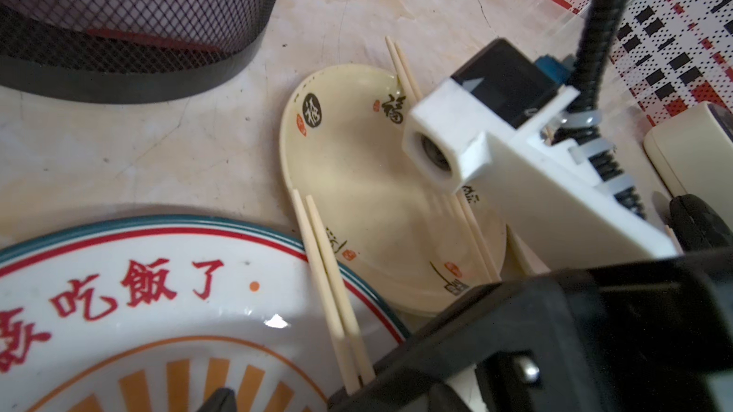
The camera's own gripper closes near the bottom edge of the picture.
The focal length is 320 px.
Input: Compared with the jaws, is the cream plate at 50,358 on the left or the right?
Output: left
